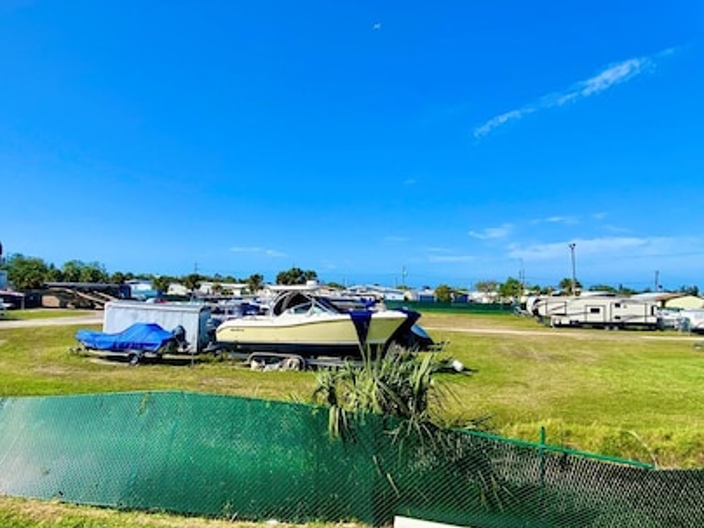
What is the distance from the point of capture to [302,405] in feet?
18.7

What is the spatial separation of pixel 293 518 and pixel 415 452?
1531 millimetres

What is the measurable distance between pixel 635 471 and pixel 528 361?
13.0 meters

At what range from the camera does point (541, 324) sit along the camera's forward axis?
39.2 metres

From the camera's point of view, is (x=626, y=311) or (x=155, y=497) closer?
(x=155, y=497)

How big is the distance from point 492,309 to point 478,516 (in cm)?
7005

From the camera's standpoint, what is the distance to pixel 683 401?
38.4 ft

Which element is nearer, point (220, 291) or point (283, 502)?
point (283, 502)

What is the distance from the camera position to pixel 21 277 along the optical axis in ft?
201

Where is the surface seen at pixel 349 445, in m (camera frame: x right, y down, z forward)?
(-0.05, 2.04, 5.48)

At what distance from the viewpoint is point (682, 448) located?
821 cm

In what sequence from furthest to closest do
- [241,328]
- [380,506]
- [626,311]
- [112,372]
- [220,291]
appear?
1. [220,291]
2. [626,311]
3. [241,328]
4. [112,372]
5. [380,506]

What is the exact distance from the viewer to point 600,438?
26.7 feet

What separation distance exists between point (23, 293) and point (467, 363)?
45725 millimetres

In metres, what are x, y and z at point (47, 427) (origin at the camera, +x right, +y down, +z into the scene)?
(-3.74, 2.03, 5.77)

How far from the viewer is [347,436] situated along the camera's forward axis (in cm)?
548

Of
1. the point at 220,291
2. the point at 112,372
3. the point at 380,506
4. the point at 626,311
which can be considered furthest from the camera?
the point at 220,291

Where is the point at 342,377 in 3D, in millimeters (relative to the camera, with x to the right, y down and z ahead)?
(-143, 1465, 6298)

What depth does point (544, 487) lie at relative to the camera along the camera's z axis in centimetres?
533

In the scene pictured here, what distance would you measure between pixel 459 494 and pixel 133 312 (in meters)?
15.8

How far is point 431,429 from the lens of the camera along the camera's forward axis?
18.0 ft

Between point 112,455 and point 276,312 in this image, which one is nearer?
point 112,455

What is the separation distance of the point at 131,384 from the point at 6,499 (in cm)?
661
